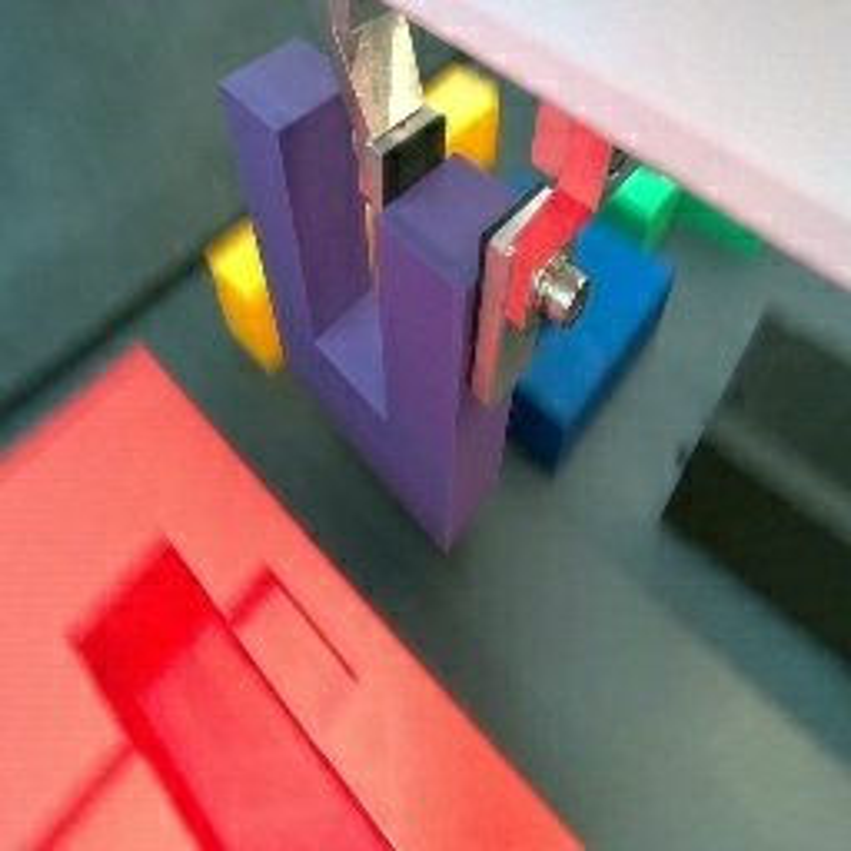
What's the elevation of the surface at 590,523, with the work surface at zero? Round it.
approximately 0.00 m
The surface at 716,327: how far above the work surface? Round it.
approximately 0.00 m
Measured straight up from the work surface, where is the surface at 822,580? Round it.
approximately 0.03 m
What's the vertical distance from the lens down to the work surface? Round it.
approximately 0.20 m
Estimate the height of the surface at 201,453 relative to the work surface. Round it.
approximately 0.05 m
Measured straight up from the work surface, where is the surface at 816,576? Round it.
approximately 0.03 m
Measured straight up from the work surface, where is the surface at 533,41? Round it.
approximately 0.17 m
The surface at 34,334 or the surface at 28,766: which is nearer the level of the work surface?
the surface at 34,334
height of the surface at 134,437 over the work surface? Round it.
approximately 0.05 m
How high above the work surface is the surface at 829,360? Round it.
approximately 0.03 m
